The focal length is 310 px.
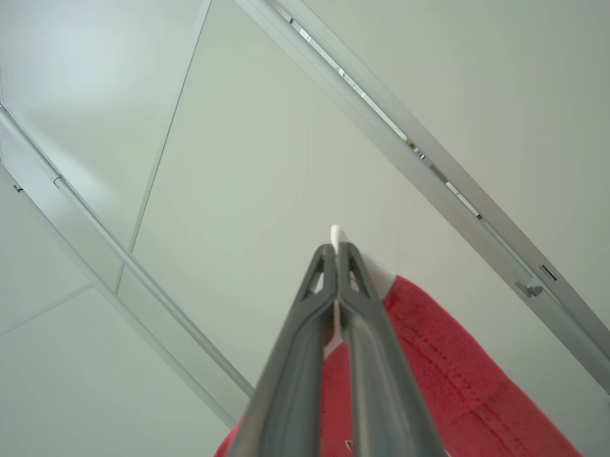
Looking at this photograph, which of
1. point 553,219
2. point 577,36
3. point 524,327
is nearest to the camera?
point 577,36

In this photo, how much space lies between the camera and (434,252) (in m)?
0.483

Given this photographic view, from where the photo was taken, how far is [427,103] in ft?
1.354

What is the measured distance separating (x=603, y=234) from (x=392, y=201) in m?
0.278

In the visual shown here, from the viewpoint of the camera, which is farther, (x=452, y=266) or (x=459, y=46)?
(x=452, y=266)

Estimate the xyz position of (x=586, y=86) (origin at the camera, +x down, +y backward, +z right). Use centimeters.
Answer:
(-16.3, -32.5, 32.2)

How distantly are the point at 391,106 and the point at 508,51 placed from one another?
0.151 meters

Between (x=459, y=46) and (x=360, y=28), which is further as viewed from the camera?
(x=360, y=28)

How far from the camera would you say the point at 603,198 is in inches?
13.98

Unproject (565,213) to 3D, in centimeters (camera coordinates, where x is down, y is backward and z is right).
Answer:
(-1.9, -38.0, 34.1)

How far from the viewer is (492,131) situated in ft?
1.269

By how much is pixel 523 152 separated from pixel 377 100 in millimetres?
205

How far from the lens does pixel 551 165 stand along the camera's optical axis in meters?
0.366

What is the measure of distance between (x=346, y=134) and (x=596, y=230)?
1.183ft

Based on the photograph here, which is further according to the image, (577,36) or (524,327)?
(524,327)

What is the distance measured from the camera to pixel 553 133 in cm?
35.4

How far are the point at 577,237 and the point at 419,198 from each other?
21.3cm

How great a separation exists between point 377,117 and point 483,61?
147 mm

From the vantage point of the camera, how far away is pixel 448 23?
0.369m

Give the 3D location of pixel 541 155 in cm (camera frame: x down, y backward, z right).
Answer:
(-9.1, -36.7, 29.7)

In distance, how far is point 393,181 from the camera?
1.547ft

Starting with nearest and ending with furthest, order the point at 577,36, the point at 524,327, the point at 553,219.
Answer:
the point at 577,36 → the point at 553,219 → the point at 524,327

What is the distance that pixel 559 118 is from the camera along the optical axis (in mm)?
346
